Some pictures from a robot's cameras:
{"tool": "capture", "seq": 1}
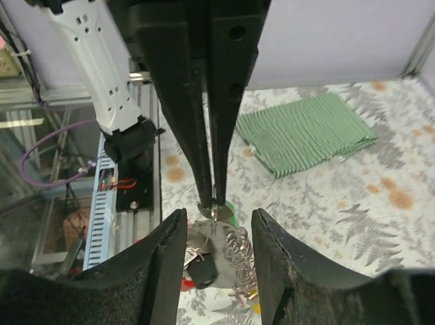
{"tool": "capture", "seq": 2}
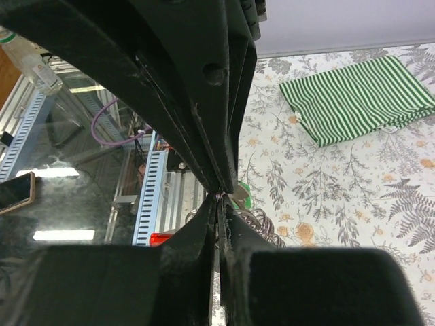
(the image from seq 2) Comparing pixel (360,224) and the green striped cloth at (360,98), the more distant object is the green striped cloth at (360,98).
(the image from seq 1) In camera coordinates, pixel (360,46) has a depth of 0.85 meters.
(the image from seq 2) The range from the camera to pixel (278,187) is 0.51 meters.
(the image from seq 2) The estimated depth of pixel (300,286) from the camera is 0.03 meters.
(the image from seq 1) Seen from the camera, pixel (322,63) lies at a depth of 0.88 meters.
